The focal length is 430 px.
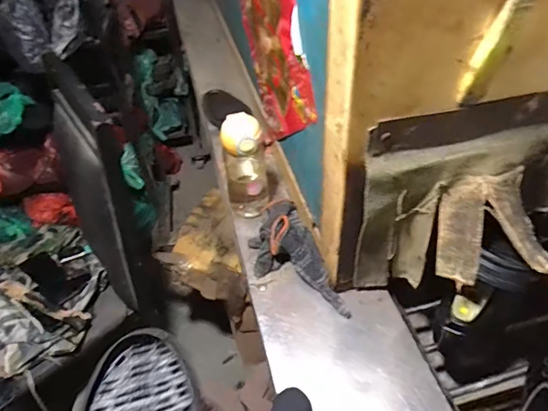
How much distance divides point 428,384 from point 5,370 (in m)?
0.77

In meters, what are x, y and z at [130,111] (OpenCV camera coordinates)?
(-0.482, -0.314, 1.428)

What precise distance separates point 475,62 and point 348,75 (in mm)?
131

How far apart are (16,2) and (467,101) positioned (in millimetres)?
1110

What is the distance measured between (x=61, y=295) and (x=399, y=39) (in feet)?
2.89

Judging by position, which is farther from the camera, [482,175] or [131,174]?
[131,174]

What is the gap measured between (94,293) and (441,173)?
77.7cm

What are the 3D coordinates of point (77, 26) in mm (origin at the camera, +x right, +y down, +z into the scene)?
(-519, -473, 1123)

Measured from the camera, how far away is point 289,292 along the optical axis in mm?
682

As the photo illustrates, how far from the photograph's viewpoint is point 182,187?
6.398ft

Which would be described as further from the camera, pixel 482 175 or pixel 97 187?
pixel 97 187

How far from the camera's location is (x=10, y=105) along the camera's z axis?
4.054ft

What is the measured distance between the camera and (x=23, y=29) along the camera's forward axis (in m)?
1.11

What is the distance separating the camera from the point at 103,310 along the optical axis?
3.134 ft

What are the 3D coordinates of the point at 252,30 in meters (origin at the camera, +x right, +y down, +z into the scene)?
(-0.042, -0.347, 0.845)

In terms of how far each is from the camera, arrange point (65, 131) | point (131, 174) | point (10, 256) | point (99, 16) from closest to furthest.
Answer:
point (65, 131) → point (10, 256) → point (99, 16) → point (131, 174)

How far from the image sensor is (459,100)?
454 mm

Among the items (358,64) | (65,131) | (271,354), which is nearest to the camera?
(358,64)

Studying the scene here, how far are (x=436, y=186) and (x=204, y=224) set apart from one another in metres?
0.75

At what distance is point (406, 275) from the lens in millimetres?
649

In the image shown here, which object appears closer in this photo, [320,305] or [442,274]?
[442,274]

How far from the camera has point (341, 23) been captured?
15.70 inches

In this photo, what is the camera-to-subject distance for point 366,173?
492 mm
